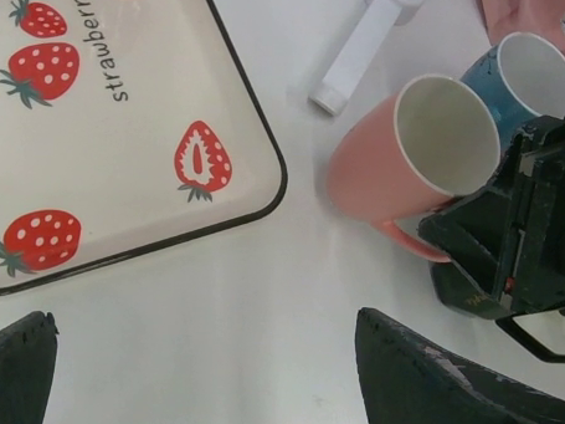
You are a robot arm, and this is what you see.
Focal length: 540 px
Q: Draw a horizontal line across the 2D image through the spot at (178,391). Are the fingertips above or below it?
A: Above
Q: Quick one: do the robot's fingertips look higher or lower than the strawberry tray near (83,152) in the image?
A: Lower
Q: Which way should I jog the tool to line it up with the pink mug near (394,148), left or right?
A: Right
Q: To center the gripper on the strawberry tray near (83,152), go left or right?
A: Left
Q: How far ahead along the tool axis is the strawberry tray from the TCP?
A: 8.8 inches
